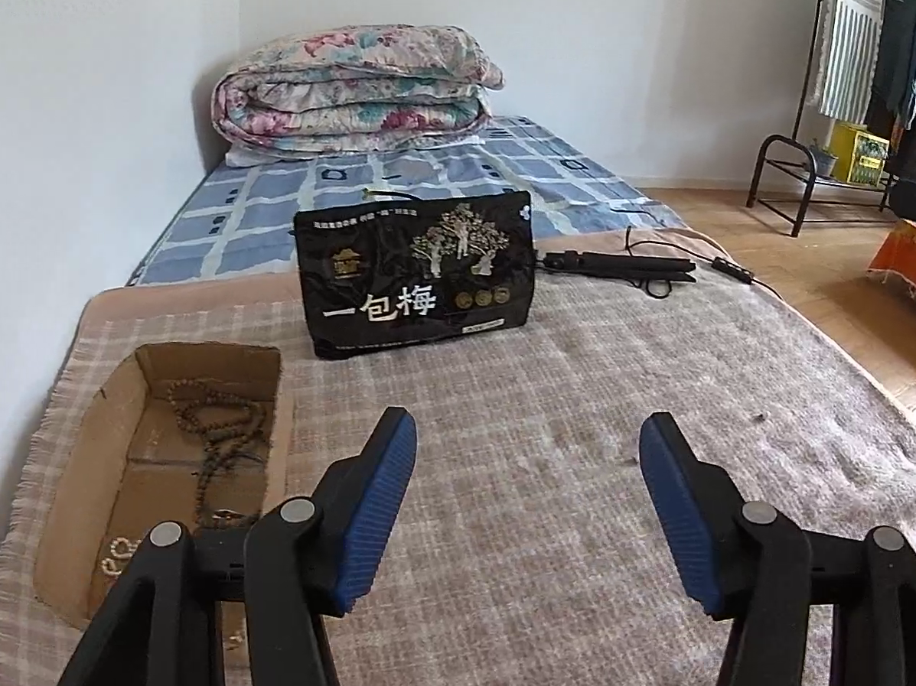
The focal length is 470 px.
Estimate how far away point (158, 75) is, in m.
0.622
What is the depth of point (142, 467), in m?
0.277
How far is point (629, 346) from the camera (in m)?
0.502
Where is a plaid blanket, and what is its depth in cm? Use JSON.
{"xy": [526, 643], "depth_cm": 23.3}
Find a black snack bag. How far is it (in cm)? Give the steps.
Location: (390, 274)
Opposite edges: (300, 288), (534, 254)
Size in pixels = √((534 - 300)² + (288 - 254)²) = 236 px
Physical size ≈ 23.3 cm
Depth = focal length × physical size / size in pixels = 470 × 23.3 / 236 = 46.4 cm
